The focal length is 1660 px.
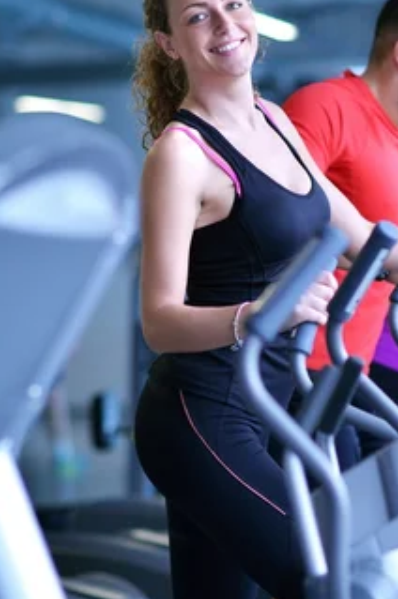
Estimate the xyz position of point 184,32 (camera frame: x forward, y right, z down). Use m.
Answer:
(2.57, -0.02, -0.41)

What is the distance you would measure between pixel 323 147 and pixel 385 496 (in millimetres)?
1472

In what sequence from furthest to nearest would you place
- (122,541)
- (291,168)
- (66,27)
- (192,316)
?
(66,27) → (122,541) → (291,168) → (192,316)

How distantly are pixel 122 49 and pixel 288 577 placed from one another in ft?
41.5

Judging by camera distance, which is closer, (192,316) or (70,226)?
(70,226)

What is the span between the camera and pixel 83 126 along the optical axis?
0.99 metres

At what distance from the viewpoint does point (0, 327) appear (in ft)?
3.37

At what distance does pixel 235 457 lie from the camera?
7.43 ft

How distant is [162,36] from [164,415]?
25.7 inches

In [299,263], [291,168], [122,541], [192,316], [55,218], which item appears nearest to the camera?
[55,218]

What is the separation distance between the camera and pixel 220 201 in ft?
7.80

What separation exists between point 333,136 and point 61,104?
13127mm

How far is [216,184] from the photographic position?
7.77 ft

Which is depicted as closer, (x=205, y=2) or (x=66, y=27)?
(x=205, y=2)

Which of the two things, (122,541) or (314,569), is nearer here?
(314,569)

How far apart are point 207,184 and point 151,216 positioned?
0.11 m

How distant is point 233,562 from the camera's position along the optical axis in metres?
2.38

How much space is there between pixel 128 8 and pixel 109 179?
41.2 ft

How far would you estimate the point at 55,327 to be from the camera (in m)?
1.09

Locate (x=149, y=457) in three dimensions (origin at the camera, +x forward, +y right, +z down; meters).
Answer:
(2.35, -0.07, 0.22)

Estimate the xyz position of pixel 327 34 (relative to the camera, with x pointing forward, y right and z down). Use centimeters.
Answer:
(1283, 100, -205)

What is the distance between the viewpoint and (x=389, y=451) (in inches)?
64.4

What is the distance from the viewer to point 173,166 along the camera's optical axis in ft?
7.60
